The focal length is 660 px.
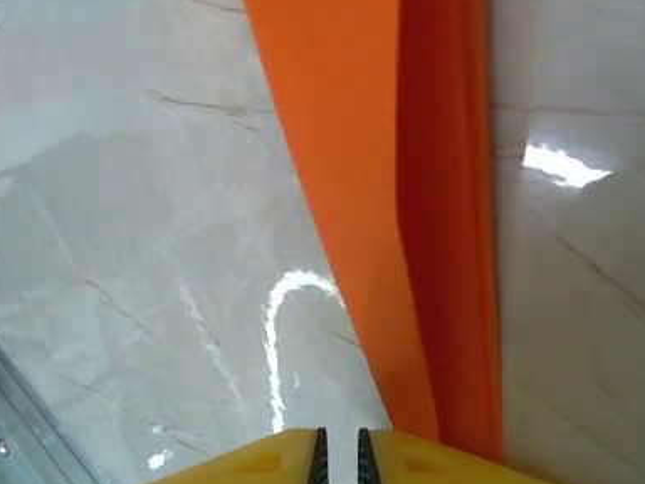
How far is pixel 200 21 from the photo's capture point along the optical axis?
9.6 centimetres

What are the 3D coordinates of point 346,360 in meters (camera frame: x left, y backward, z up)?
(-0.004, -0.101, -0.018)

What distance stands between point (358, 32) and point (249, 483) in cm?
5.1

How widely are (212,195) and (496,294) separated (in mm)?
55

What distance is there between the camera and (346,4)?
0.232 feet

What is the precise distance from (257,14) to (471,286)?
1.69 inches

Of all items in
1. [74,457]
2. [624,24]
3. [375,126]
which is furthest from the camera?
[74,457]

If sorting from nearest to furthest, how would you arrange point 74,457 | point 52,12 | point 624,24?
point 624,24
point 52,12
point 74,457

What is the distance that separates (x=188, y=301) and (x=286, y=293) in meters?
0.035

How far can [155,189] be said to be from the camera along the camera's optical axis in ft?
0.415

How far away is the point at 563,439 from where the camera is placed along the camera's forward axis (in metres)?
0.075

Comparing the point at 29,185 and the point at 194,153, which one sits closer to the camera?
the point at 194,153

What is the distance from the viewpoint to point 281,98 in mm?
85

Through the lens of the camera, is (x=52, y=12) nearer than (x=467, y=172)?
No

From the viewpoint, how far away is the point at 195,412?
153 millimetres

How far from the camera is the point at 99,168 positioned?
0.465 feet

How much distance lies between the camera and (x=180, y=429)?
163 mm

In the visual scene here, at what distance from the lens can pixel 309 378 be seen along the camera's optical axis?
0.110 m

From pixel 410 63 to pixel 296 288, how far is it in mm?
46

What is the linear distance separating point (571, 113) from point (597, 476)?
4.1cm

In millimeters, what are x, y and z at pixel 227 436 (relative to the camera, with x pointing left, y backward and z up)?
(20, -144, -42)

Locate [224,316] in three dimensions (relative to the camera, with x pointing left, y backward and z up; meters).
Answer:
(0.018, -0.125, -0.014)

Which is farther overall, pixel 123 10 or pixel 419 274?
pixel 123 10
